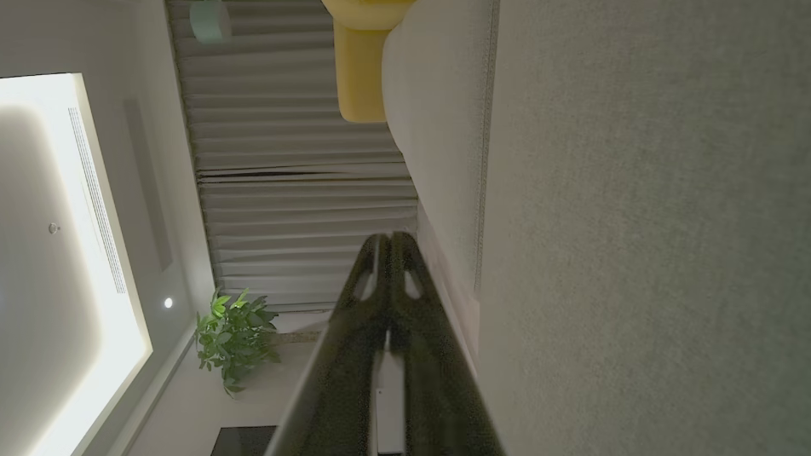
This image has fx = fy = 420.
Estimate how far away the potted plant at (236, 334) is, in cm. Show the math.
True size: about 66.8 cm
Edges: (199, 363), (268, 311)
Size in pixels = sqrt((268 - 199)^2 + (363 - 311)^2) = 86 px
Distance from the camera = focal length * true size / size in pixels = 420 * 66.8 / 86 = 326.2 cm
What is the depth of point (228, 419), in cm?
308.7
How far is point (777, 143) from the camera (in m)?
0.12
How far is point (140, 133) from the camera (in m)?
3.47
